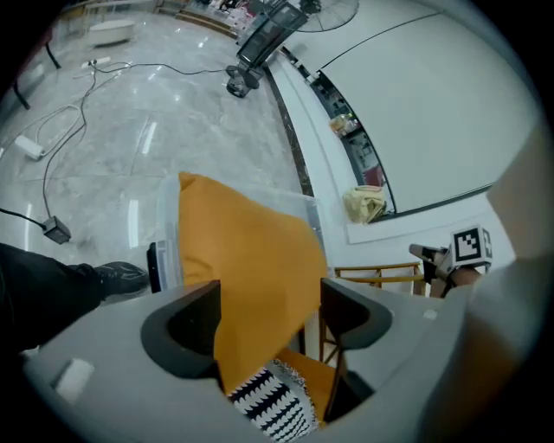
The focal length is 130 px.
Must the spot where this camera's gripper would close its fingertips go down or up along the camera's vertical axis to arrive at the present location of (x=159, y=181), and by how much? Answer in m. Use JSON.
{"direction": "up", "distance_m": 0.207}

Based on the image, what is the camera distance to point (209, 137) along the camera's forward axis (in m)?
0.594

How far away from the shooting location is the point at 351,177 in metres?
0.935

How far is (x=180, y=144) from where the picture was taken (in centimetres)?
48.3

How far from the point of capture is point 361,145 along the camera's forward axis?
0.963 m

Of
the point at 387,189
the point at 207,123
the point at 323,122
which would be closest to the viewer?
the point at 207,123

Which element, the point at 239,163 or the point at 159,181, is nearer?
the point at 159,181

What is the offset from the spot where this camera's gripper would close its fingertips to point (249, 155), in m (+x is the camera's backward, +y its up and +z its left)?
(-0.644, 0.458, 0.170)

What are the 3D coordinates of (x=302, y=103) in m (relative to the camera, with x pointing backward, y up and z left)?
(-0.977, 1.109, -0.253)

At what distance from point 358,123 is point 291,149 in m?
0.627

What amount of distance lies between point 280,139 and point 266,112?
34.8cm

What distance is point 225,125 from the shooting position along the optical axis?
2.239 feet

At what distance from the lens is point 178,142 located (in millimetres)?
478

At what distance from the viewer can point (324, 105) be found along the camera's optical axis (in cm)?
109.7

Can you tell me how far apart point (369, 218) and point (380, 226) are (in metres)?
0.083

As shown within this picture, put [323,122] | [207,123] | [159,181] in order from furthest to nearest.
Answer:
1. [323,122]
2. [207,123]
3. [159,181]

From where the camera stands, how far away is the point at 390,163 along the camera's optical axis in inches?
27.03

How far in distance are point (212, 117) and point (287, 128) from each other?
0.759 m

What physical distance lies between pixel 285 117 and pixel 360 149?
810 millimetres

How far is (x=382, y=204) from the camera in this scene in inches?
24.85

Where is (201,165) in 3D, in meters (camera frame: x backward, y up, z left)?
(-0.537, 0.256, 0.349)

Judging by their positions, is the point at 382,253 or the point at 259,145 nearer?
the point at 382,253

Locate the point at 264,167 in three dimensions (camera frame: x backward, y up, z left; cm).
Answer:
(-81.3, 34.5, 7.4)

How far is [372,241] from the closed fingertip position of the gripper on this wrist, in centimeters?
80.8

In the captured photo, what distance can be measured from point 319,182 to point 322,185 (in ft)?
0.117

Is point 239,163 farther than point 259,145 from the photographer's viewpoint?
No

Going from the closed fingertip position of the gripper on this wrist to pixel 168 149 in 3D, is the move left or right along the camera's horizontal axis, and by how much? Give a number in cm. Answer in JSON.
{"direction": "left", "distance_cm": 48.8}
